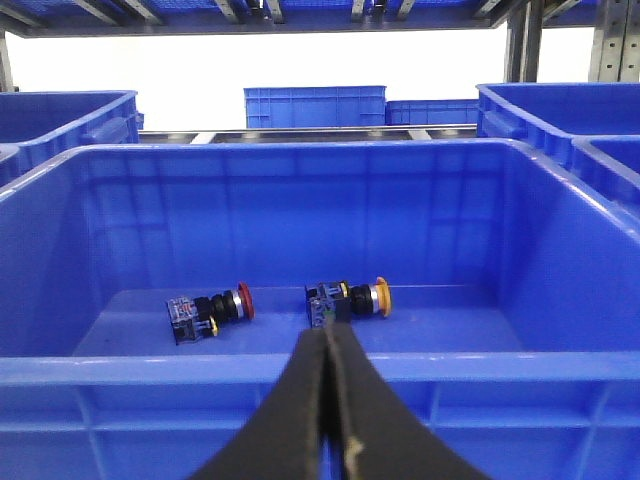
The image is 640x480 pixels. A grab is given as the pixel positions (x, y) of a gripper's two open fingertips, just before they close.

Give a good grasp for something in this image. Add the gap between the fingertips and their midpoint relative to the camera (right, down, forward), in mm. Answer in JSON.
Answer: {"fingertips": [[162, 323], [258, 317]], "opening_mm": 90, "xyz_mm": [-101, 88, 472]}

